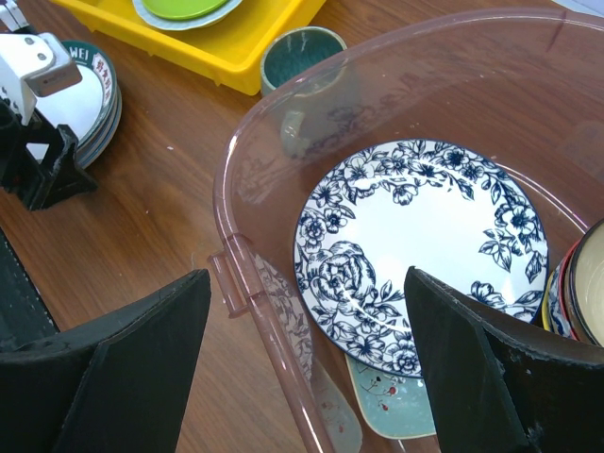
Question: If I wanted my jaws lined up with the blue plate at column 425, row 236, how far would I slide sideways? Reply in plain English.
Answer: The arm's lateral step to align the jaws with the blue plate at column 425, row 236 is 0.108 m right.

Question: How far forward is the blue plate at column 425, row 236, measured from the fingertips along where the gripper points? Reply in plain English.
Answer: Along where the gripper points, the separation between its tips and the blue plate at column 425, row 236 is 0.135 m.

